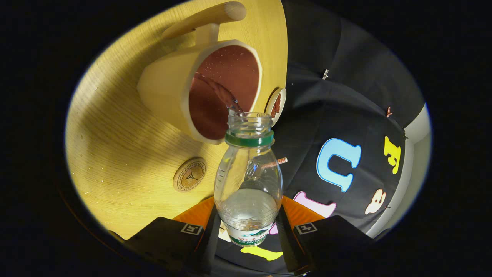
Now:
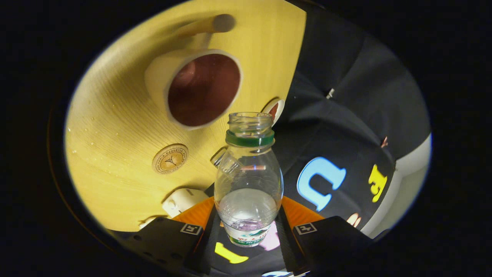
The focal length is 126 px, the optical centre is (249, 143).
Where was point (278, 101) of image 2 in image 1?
[280, 91]
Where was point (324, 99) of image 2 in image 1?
[321, 80]
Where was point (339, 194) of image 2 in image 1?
[360, 172]
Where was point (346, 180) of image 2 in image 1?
[363, 156]
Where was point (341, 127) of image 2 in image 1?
[344, 105]
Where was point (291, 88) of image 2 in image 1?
[288, 76]
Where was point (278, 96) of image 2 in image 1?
[278, 86]
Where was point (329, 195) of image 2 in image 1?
[350, 175]
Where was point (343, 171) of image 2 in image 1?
[358, 147]
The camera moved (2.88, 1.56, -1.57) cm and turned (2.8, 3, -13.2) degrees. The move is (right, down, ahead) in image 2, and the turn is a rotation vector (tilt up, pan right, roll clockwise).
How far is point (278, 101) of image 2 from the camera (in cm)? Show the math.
Match in image 1: (280, 91)
Lens distortion: too large to triangulate
Estimated depth ≈ 52.5 cm
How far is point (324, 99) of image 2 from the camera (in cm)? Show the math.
Match in image 1: (321, 80)
Lens distortion: too large to triangulate
Estimated depth ≈ 80.0 cm
